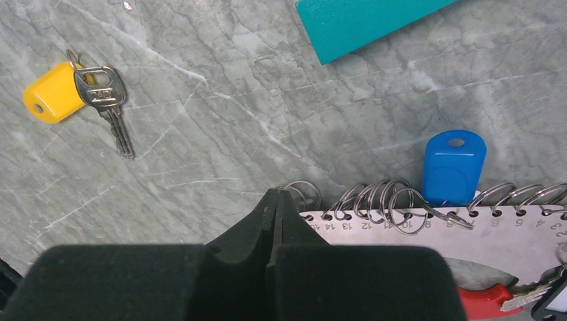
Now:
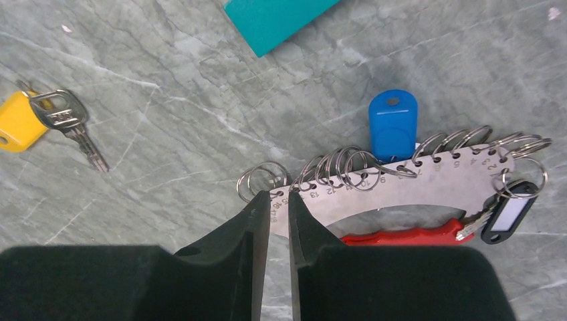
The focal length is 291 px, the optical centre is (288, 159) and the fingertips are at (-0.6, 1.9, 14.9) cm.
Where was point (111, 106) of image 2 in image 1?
[153, 92]
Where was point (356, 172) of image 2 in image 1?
[399, 210]
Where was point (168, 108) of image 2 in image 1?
[210, 104]
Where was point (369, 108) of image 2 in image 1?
[428, 144]
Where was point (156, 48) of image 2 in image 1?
[213, 39]
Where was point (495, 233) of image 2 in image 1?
[550, 312]
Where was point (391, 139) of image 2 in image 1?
[447, 180]
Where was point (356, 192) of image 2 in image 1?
[396, 232]
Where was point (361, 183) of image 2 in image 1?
[402, 224]
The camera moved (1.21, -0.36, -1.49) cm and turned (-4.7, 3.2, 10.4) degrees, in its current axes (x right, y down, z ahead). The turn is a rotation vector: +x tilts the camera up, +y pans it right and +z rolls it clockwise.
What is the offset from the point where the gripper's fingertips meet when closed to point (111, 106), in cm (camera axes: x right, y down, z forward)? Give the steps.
In image 1: (153, 92)
Lens distortion: small
With the camera's turn undone = (153, 92) rotated by (4.7, -3.2, -10.4) degrees = (117, 93)
Parallax in y = 93 - 106 = -13 px
Pixels from centre = 93 - 159 = -66 px
Depth = (focal length · move down - pixels from centre · move ahead) / parallax = (291 · (-0.36) - (-66) · (-1.49)) / (-13) = (-104.76 - 98.34) / (-13) = -203.1 / (-13) = 15.6 cm
Right of the camera = (x - centre x) · depth / focal length = (111 - 288) · 15.6 / 291 = -9.5 cm
Down from the camera = (y - centre y) · depth / focal length = (106 - 159) · 15.6 / 291 = -2.8 cm
Offset = (right, down, depth) - fingertips = (-9.5, -2.8, 15.6) - (-0.6, 1.9, 14.9) = (-8.9, -4.7, 0.7) cm
Between the fingers? no
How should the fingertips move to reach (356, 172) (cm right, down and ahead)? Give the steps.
In image 1: (399, 210)
Lens distortion: small
With the camera's turn undone = (399, 210) rotated by (4.7, -3.2, -10.4) degrees = (385, 166)
Parallax in x = 385 - 356 = 29 px
Pixels from centre = 385 - 288 = 97 px
Depth = (focal length · move right - pixels from centre · move ahead) / parallax = (291 · 1.21 - 97 · (-1.49)) / 29 = (352.11 - (-144.53)) / 29 = 496.64 / 29 = 17.1 cm
Right of the camera = (x - centre x) · depth / focal length = (356 - 288) · 17.1 / 291 = 4.0 cm
Down from the camera = (y - centre y) · depth / focal length = (172 - 159) · 17.1 / 291 = 0.8 cm
Offset = (right, down, depth) - fingertips = (4.0, 0.8, 17.1) - (-0.6, 1.9, 14.9) = (4.6, -1.1, 2.2) cm
Between the fingers? no
